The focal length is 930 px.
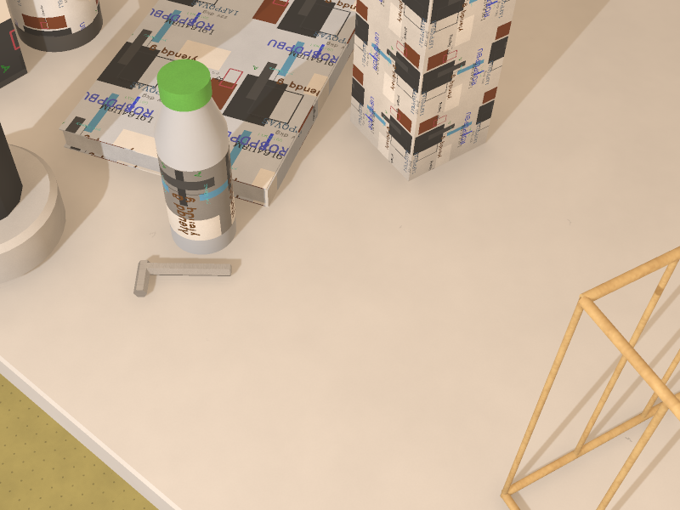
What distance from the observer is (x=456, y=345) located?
0.583 meters

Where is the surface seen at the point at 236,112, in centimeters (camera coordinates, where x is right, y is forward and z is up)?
(-7.5, 67.9, 10.3)

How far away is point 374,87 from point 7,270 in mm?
272

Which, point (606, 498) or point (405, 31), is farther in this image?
point (405, 31)

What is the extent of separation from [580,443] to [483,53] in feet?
0.841

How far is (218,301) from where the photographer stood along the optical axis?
59.8cm

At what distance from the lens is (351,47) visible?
2.446 ft

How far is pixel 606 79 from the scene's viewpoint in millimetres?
741

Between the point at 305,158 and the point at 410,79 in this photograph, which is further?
the point at 305,158

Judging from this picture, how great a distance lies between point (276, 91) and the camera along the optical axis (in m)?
0.694

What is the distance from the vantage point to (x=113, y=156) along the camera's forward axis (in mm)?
669

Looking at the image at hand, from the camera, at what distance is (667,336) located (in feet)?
1.943

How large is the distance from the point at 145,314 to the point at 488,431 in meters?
0.224

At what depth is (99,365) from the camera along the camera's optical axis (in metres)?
0.567

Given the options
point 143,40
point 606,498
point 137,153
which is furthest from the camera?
point 143,40

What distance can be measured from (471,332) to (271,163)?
0.182m

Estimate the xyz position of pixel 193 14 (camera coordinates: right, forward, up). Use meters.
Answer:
(-0.117, 0.746, 0.192)
